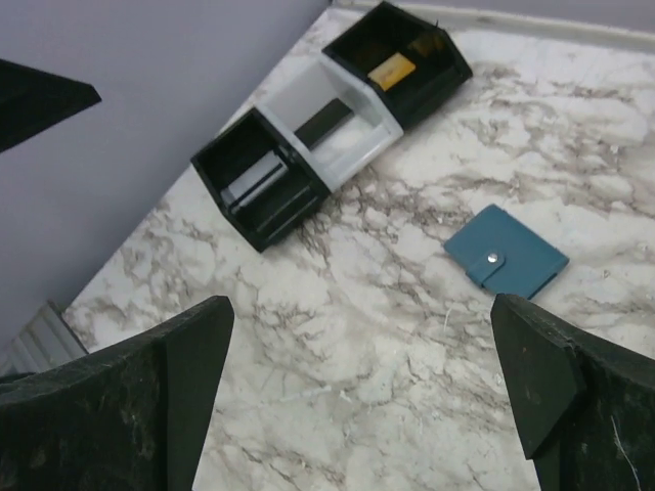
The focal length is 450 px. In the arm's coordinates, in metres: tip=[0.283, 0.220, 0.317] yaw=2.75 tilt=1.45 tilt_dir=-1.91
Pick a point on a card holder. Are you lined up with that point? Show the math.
Card holder: at (511, 261)
Going straight down, the gripper lands at: (492, 439)
Offset right in the picture ~ 0.043 m
Offset up in the picture ~ 0.161 m
Picture right, in the arm's axes = (cos(yaw), sin(yaw)) = (cos(2.75), sin(2.75)) = (-0.924, 0.382)
Picture up, in the arm's axes = (-sin(yaw), cos(yaw)) = (-0.382, -0.924)
Move = offset right * picture right + offset up * picture up = 0.043 * (-0.924, 0.382) + 0.161 * (-0.382, -0.924) = (-0.101, -0.132) m
Goal = tip + move = (0.283, 0.220) + (-0.101, -0.132) = (0.182, 0.088) m
Length of the move = sqrt((-0.101)**2 + (-0.132)**2) = 0.166 m
Lined up (within 0.02 m)? 0.166 >= 0.02, so no
